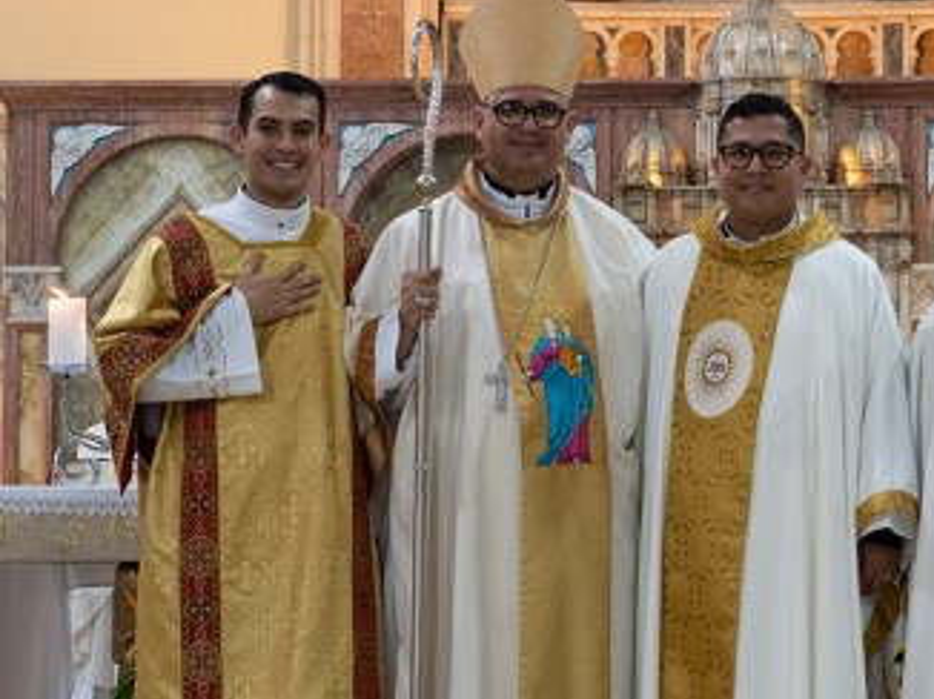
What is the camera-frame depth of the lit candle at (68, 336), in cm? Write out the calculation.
Edges: (63, 290), (62, 375)
True size across the line of sight ~ 24.5 cm
Size in pixels = sqrt((63 - 62)**2 + (375 - 290)**2) = 85 px
Focal length ~ 2350 px
Distance from the camera = focal length * true size / size in pixels = 2350 * 24.5 / 85 = 677.4 cm
